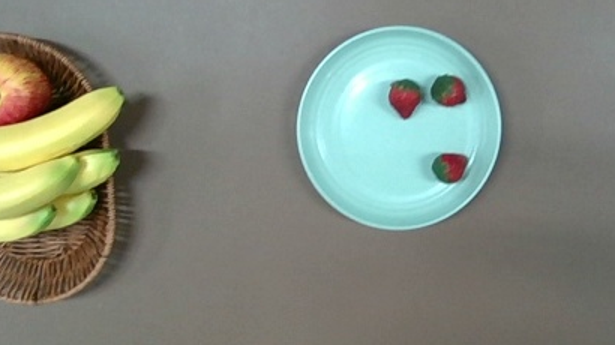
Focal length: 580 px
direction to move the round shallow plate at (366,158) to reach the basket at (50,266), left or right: left
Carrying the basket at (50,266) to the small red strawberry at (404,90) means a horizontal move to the right in the frame.
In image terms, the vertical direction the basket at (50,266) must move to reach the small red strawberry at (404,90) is up.
